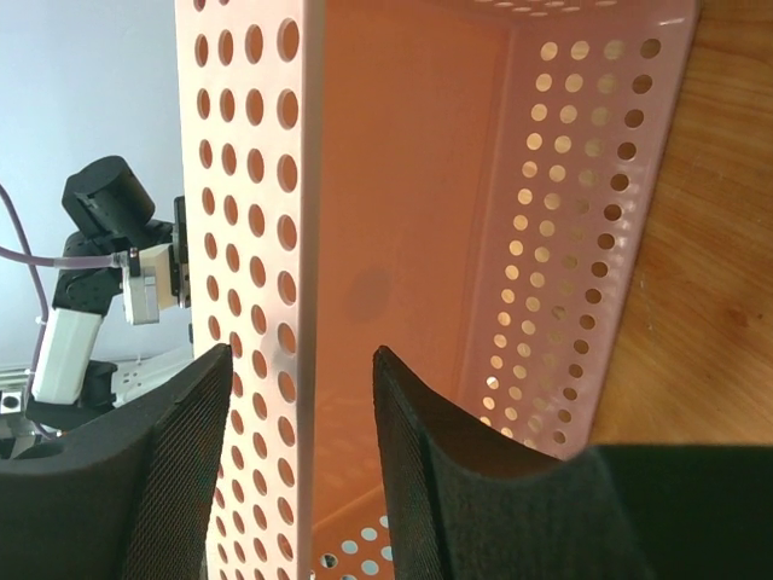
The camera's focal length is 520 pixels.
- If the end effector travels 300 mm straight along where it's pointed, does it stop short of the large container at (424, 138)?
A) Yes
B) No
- B
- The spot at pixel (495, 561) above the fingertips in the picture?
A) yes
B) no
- B
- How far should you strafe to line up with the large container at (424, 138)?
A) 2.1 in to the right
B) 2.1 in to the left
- A
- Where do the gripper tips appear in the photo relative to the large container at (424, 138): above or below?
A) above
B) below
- B
